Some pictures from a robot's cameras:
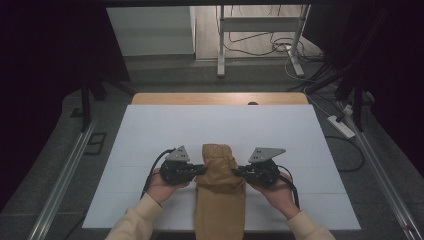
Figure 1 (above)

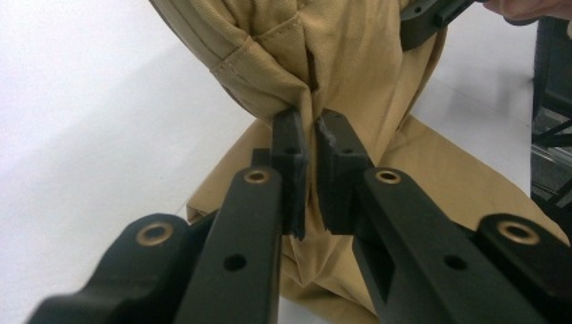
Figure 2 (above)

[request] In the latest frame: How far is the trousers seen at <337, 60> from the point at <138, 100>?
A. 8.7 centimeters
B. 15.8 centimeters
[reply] B
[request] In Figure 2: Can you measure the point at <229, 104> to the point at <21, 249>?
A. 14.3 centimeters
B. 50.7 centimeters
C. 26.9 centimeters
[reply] A
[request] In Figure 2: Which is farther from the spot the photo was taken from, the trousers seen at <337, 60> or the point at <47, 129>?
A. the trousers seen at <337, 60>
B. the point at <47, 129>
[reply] B
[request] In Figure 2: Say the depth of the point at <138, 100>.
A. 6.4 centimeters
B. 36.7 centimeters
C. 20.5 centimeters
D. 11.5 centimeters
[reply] C
